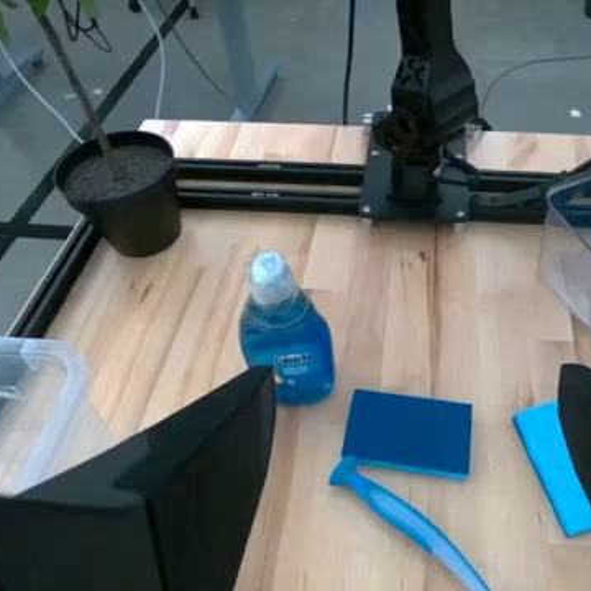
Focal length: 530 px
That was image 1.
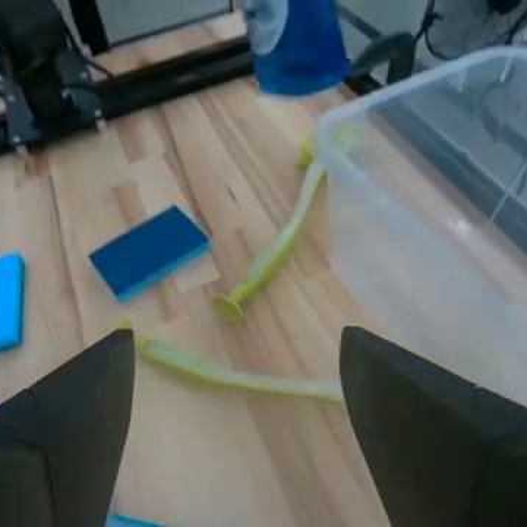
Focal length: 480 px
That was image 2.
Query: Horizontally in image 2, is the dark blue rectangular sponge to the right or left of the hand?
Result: left
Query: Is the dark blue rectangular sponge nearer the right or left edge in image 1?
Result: right
